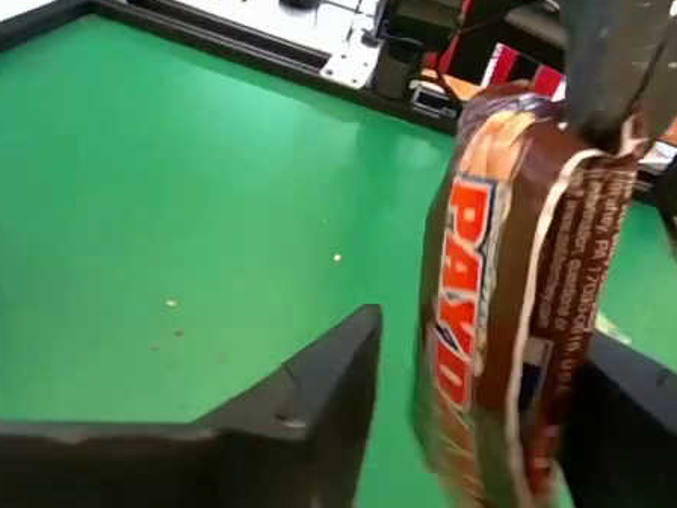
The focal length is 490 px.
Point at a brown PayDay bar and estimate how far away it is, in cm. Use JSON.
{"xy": [532, 198], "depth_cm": 7.0}
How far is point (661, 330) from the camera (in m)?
0.435
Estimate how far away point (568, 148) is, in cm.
7.1
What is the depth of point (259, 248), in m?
0.374
